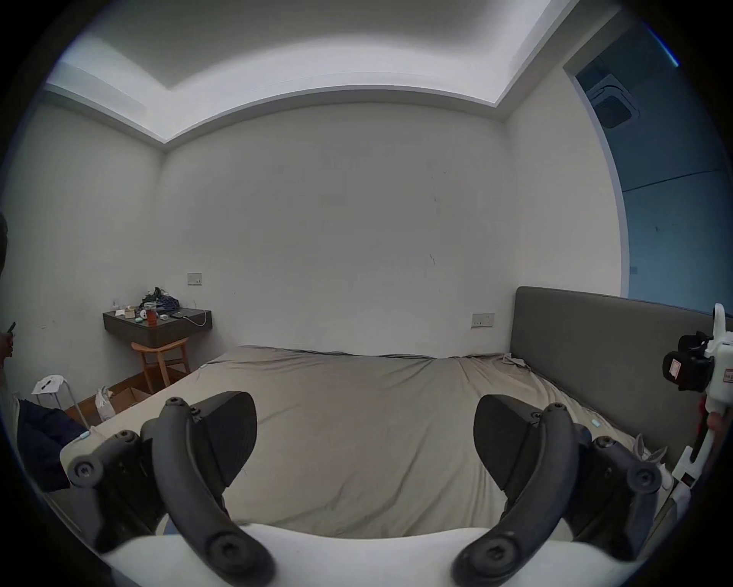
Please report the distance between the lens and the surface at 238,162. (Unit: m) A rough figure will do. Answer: about 1.3 meters
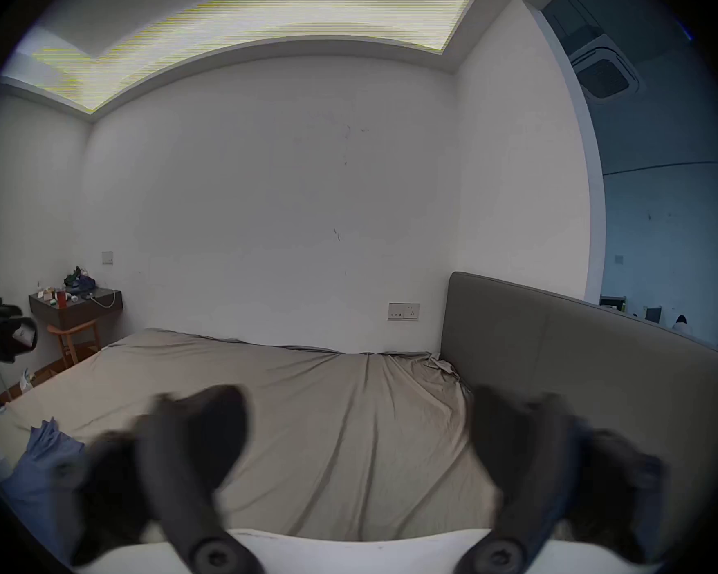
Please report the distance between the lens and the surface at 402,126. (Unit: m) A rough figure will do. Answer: about 1.1 meters
